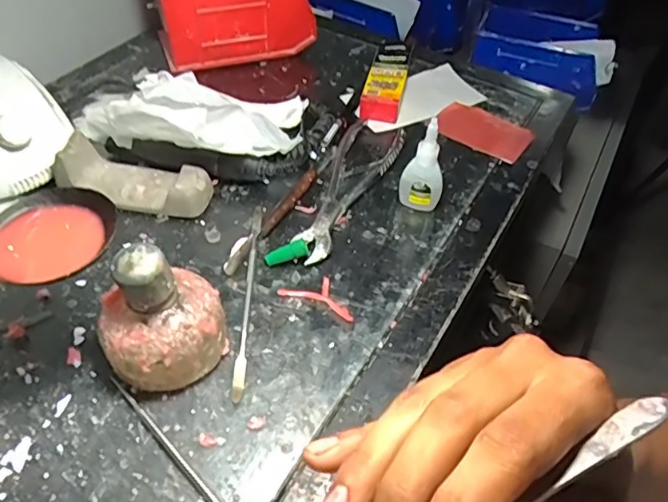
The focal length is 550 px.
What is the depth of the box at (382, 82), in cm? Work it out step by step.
Opposite edges: (395, 42), (375, 120)
Real span across the line of sight ≈ 8.7 cm
Apparent span = √((395 - 375)² + (120 - 42)²) = 81 px
Distance = focal length × real span / apparent span = 550 × 8.7 / 81 = 59.1 cm
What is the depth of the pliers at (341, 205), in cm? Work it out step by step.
Opposite edges: (399, 129), (308, 266)
Real span across the line of sight ≈ 14.6 cm
Apparent span = √((399 - 308)² + (266 - 129)²) = 164 px
Distance = focal length × real span / apparent span = 550 × 14.6 / 164 = 49.0 cm
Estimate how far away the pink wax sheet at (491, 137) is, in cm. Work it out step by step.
Opposite edges: (439, 112), (525, 150)
Real span across the line of sight ≈ 9.6 cm
Apparent span = √((525 - 439)² + (150 - 112)²) = 94 px
Distance = focal length × real span / apparent span = 550 × 9.6 / 94 = 56.2 cm
